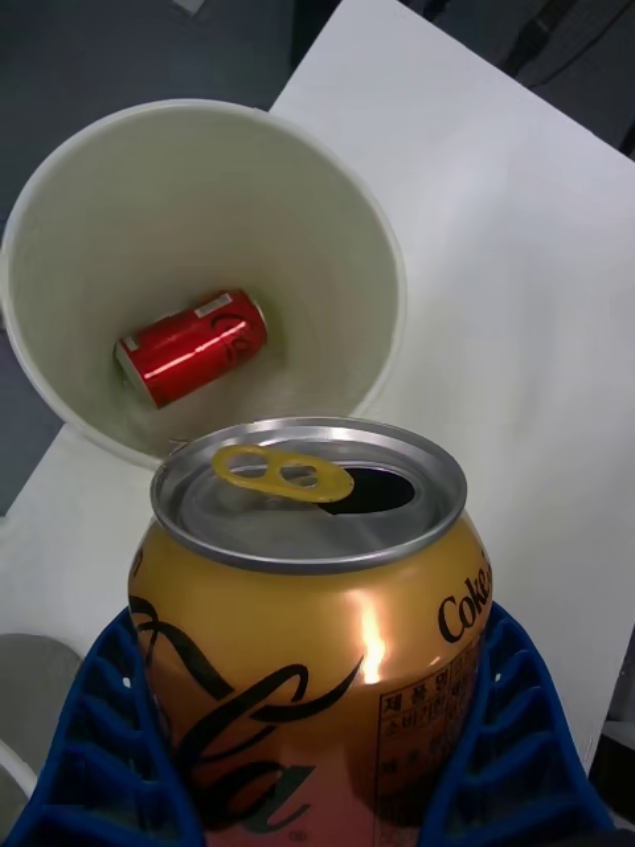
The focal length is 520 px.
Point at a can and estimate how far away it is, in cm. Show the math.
Location: (172, 357)
Edge pixels: (129, 379), (261, 312)
Size in the image = √((261 - 129)² + (379 - 312)²) = 148 px
Actual size ≈ 12.4 cm
Distance = focal length × actual size / size in the image = 520 × 12.4 / 148 = 43.6 cm
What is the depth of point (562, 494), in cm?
57.0
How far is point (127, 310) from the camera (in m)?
0.41
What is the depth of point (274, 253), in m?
0.39
